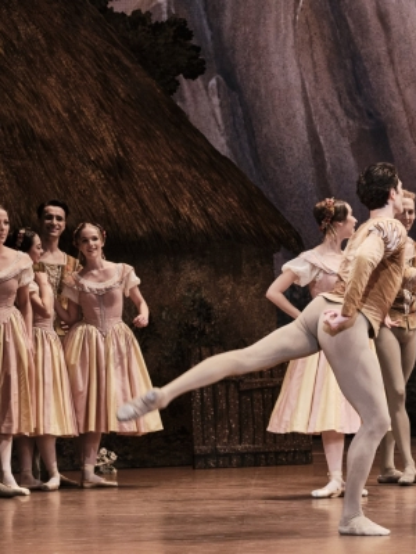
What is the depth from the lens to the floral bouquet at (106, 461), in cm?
1784.4
